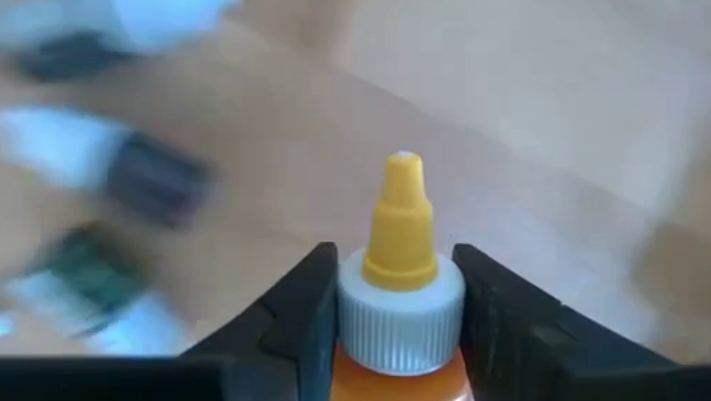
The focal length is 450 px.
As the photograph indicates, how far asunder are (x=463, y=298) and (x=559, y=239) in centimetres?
6.7

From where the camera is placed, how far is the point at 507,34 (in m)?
0.118

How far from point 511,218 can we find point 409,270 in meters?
0.065

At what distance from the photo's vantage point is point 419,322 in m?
0.080

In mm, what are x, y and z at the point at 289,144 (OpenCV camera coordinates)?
(-18, -15, 123)

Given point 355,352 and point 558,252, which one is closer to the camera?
point 355,352

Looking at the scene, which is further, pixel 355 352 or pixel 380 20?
pixel 380 20

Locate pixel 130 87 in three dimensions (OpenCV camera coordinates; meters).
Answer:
(-0.057, -0.029, 0.115)

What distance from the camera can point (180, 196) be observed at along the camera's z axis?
10.9 cm

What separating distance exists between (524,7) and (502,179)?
47 mm

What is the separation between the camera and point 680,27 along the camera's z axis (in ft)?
0.398

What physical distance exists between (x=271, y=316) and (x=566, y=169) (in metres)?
0.101

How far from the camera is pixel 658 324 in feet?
0.509

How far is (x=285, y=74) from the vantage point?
0.117 m

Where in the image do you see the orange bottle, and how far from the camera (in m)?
[393,317], 0.080 m

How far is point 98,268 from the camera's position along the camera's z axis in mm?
116

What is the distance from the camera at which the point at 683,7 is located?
0.120m
